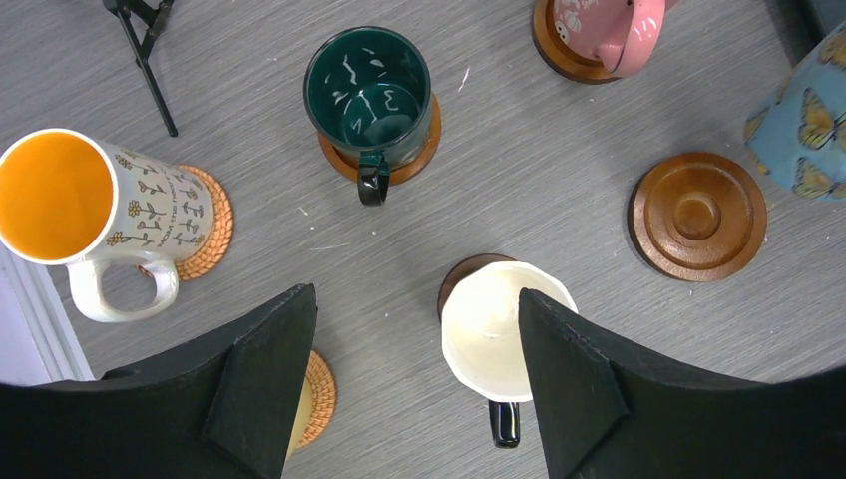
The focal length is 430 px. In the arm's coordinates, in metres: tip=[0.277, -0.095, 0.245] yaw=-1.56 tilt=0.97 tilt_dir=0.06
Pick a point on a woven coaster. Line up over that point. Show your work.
Woven coaster: pixel (318, 374)
Where the gripper would land: (435, 289)
Gap right in the picture: about -0.101 m
Gap up in the picture: about -0.075 m
Picture right, in the arm's axes = (cos(yaw), sin(yaw)) = (cos(-1.56), sin(-1.56)) = (0.011, -1.000)
Picture up, in the arm's axes = (-sin(yaw), cos(yaw)) = (1.000, 0.011)
Move = gap right * picture right + gap up * picture up = -0.101 * (0.011, -1.000) + (-0.075) * (1.000, 0.011) = (-0.076, 0.100) m
Target = tip + move = (0.277, -0.095) + (-0.076, 0.100) = (0.201, 0.005) m
Length of the move = sqrt((-0.076)^2 + 0.100^2) = 0.126 m
Lined up before the move (within 0.02 m)? 0.126 >= 0.02, so no
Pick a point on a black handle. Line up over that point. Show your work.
Black handle: pixel (503, 409)
Where the gripper would land: (435, 289)
Gap right in the picture: about 0.045 m
Gap up in the picture: about -0.073 m
Picture right, in the arm's axes = (cos(yaw), sin(yaw)) = (cos(-1.56), sin(-1.56)) = (0.011, -1.000)
Picture up, in the arm's axes = (-sin(yaw), cos(yaw)) = (1.000, 0.011)
Move = gap right * picture right + gap up * picture up = 0.045 * (0.011, -1.000) + (-0.073) * (1.000, 0.011) = (-0.073, -0.046) m
Target = tip + move = (0.277, -0.095) + (-0.073, -0.046) = (0.204, -0.141) m
Length of the move = sqrt((-0.073)^2 + (-0.046)^2) = 0.086 m
Lined up before the move (within 0.02 m)? 0.086 >= 0.02, so no
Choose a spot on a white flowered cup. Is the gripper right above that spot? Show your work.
White flowered cup: pixel (95, 200)
Where the gripper would land: (435, 289)
Gap right in the picture: about -0.260 m
Gap up in the picture: about 0.067 m
Picture right, in the arm's axes = (cos(yaw), sin(yaw)) = (cos(-1.56), sin(-1.56)) = (0.011, -1.000)
Picture up, in the arm's axes = (-sin(yaw), cos(yaw)) = (1.000, 0.011)
Move = gap right * picture right + gap up * picture up = -0.260 * (0.011, -1.000) + 0.067 * (1.000, 0.011) = (0.064, 0.261) m
Target = tip + move = (0.277, -0.095) + (0.064, 0.261) = (0.341, 0.166) m
Length of the move = sqrt(0.064^2 + 0.261^2) = 0.269 m
Lined up (within 0.02 m)? 0.269 >= 0.02, so no
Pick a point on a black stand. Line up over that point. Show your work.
Black stand: pixel (157, 22)
Where the gripper would land: (435, 289)
Gap right in the picture: about -0.256 m
Gap up in the picture: about 0.244 m
Picture right, in the arm's axes = (cos(yaw), sin(yaw)) = (cos(-1.56), sin(-1.56)) = (0.011, -1.000)
Picture up, in the arm's axes = (-sin(yaw), cos(yaw)) = (1.000, 0.011)
Move = gap right * picture right + gap up * picture up = -0.256 * (0.011, -1.000) + 0.244 * (1.000, 0.011) = (0.241, 0.259) m
Target = tip + move = (0.277, -0.095) + (0.241, 0.259) = (0.518, 0.164) m
Length of the move = sqrt(0.241^2 + 0.259^2) = 0.354 m
Lined up before the move (within 0.02 m)? 0.354 >= 0.02, so no
